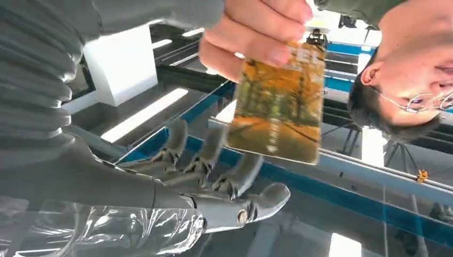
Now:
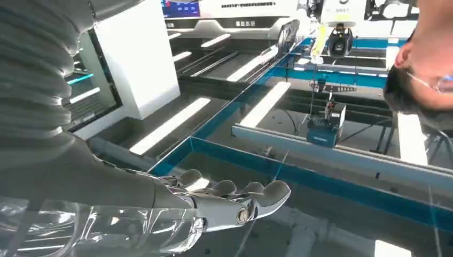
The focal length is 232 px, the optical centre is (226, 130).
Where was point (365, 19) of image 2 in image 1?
[339, 27]
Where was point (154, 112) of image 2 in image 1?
[128, 100]
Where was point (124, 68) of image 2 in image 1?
[99, 51]
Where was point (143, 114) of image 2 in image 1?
[117, 101]
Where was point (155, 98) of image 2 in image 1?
[130, 85]
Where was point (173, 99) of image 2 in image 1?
[150, 87]
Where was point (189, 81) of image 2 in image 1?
[168, 70]
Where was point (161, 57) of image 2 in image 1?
[139, 43]
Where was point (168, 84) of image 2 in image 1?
[145, 73]
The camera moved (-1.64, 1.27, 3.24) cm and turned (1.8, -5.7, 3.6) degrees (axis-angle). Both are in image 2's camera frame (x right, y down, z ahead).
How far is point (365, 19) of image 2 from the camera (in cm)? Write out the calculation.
Same point in image 1: (339, 27)
Lens distortion: small
Corrected for the turn = (339, 27) rotated by (-1.8, 5.7, -3.6) degrees = (360, 22)
Shift in x = 360 - 365 = -5 px, too small to triangulate
Depth: about 171.6 cm
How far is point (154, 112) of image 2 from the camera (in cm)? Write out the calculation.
Same point in image 1: (128, 100)
Lens distortion: small
Corrected for the turn = (128, 100) rotated by (-1.8, 5.7, -3.6) degrees = (153, 114)
Shift in y = 114 - 112 = 2 px, too small to triangulate
Depth: about 400.1 cm
